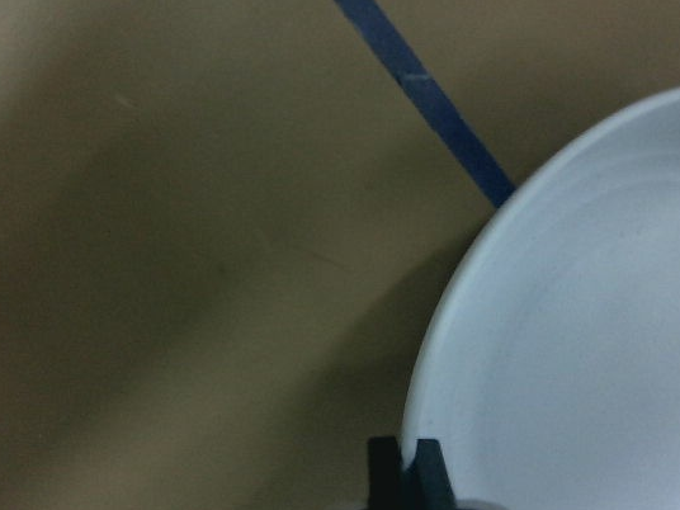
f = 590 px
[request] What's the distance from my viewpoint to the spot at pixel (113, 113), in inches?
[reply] 7.3 in
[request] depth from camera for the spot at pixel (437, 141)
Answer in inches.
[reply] 7.8 in
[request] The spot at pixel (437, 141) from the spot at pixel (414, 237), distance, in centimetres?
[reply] 3.4 cm
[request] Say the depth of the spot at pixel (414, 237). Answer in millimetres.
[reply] 208 mm
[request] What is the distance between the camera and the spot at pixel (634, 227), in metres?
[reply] 0.183 m
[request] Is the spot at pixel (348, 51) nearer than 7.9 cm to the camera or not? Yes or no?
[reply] no
